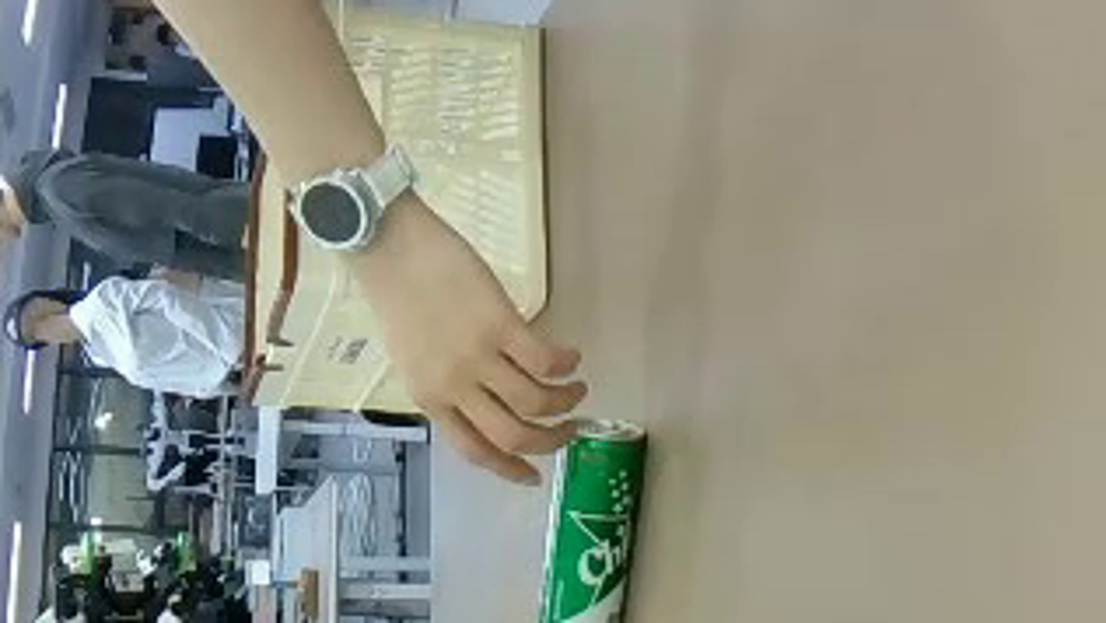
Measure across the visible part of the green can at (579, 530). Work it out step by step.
Real span: about 5.2 cm
Opposite edges: (547, 526), (630, 537)
Span in the image = sqrt((630 - 547)^2 + (537 - 526)^2) = 84 px
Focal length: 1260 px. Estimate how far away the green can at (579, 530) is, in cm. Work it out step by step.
Distance = focal length * real span / span in the image = 1260 * 5.2 / 84 = 78.0 cm
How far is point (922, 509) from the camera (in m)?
0.483
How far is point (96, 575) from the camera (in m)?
1.208
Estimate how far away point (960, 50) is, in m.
0.459
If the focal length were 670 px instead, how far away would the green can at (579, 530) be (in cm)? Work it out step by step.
Distance = focal length * real span / span in the image = 670 * 5.2 / 84 = 41.5 cm
